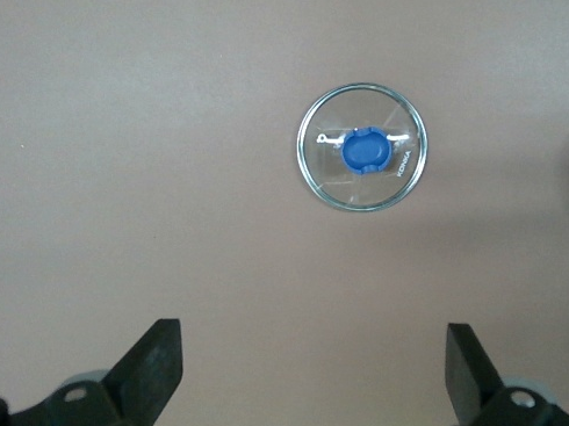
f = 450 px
narrower than 0.13 metres, the blue knob located at (366, 147)? yep
